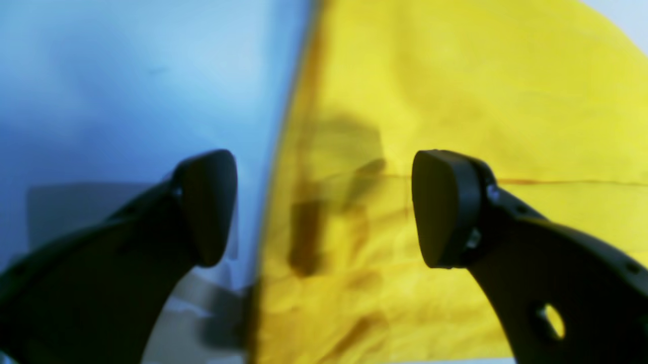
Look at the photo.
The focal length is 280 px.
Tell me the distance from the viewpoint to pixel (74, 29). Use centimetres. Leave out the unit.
9.5
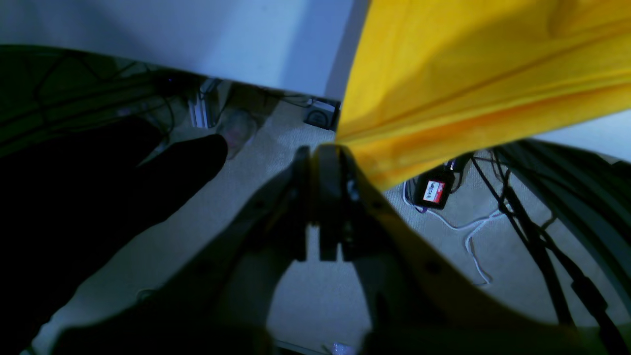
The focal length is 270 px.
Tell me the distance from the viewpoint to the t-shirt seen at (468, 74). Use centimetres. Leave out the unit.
13.1
